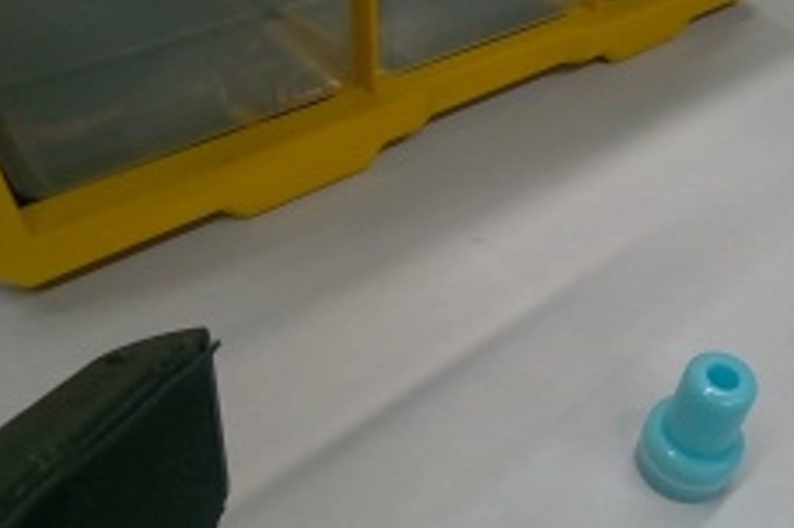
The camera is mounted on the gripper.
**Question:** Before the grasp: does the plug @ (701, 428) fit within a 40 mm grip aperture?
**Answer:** Yes.

